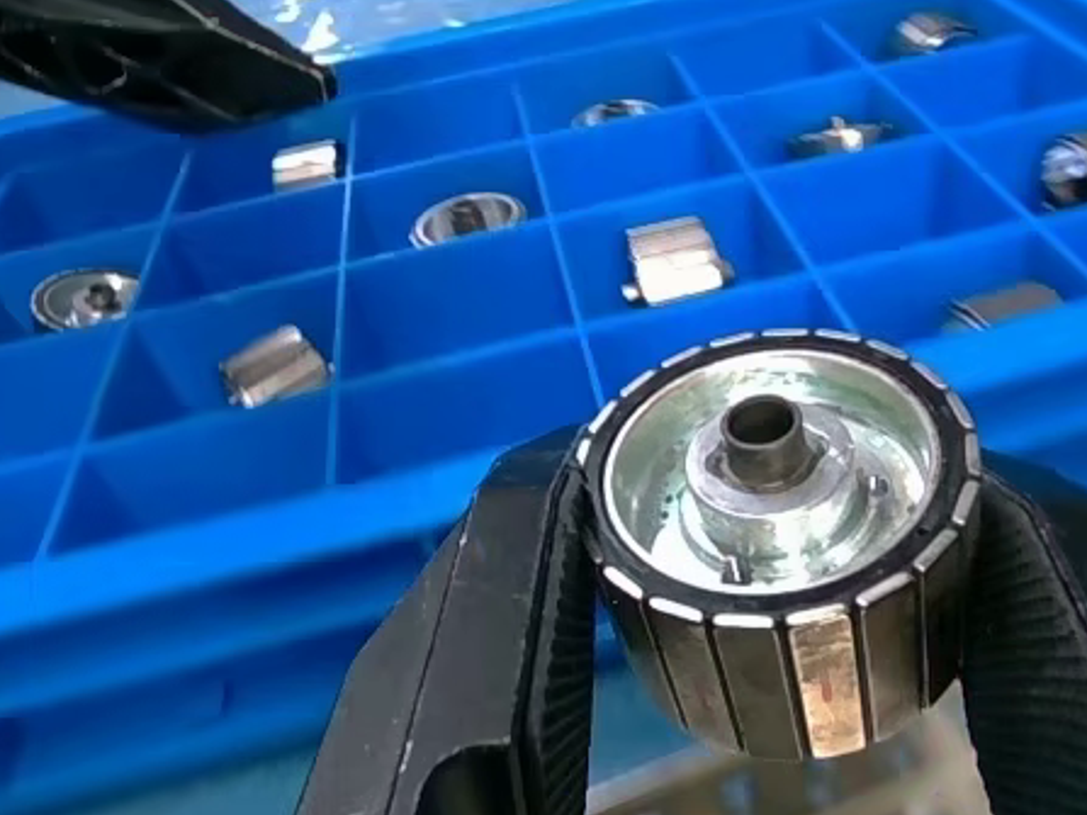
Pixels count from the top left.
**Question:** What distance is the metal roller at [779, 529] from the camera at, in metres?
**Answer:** 0.078

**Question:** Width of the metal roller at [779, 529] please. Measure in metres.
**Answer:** 0.031

